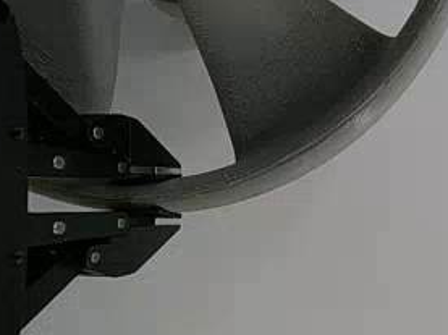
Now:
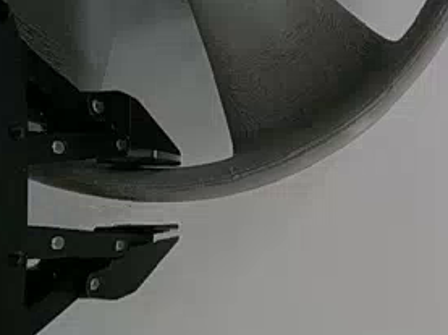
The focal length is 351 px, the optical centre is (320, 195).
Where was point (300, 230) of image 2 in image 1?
[300, 235]
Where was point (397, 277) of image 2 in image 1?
[392, 276]
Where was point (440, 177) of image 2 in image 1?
[428, 181]
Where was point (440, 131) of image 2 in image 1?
[426, 140]
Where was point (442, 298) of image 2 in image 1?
[436, 295]
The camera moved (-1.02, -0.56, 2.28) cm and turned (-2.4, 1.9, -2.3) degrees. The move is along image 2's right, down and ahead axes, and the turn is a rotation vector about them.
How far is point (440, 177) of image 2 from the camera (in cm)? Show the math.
Match in image 1: (428, 181)
Lens distortion: small
Corrected for the turn = (428, 181) rotated by (2.4, -1.9, 2.3) degrees = (416, 171)
Parallax in x = 416 - 440 = -24 px
Pixels from centre = 416 - 320 = 96 px
Depth = (focal length · move right - pixels from centre · move ahead) / parallax = (351 · (-1.02) - 96 · 2.28) / (-24) = (-358.02 - 218.88) / (-24) = -576.9 / (-24) = 24.0 cm
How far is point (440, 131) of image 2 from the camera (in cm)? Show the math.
Match in image 1: (426, 140)
Lens distortion: small
Corrected for the turn = (426, 140) rotated by (2.4, -1.9, 2.3) degrees = (417, 130)
Parallax in x = 417 - 440 = -23 px
Pixels from centre = 417 - 320 = 97 px
Depth = (focal length · move right - pixels from centre · move ahead) / parallax = (351 · (-1.02) - 97 · 2.28) / (-23) = (-358.02 - 221.16) / (-23) = -579.18 / (-23) = 25.2 cm
